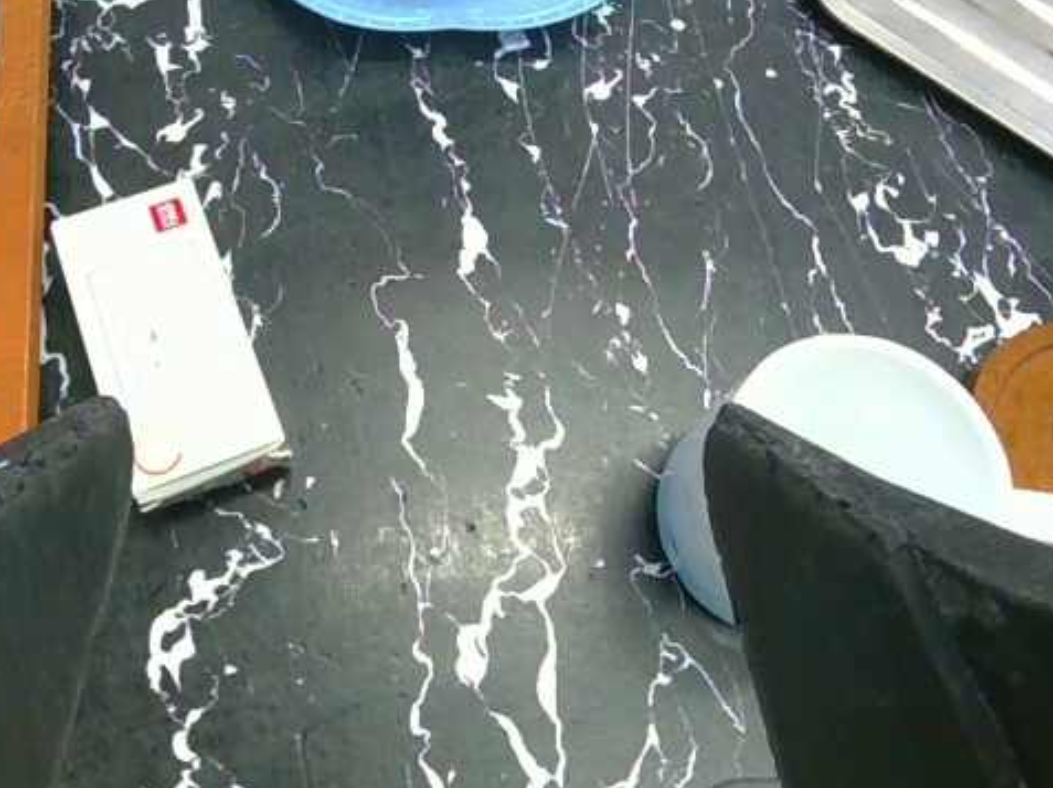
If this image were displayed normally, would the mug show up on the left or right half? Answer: Right
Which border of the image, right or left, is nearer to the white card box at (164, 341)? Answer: Left
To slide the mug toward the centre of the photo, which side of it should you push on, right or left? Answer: Right
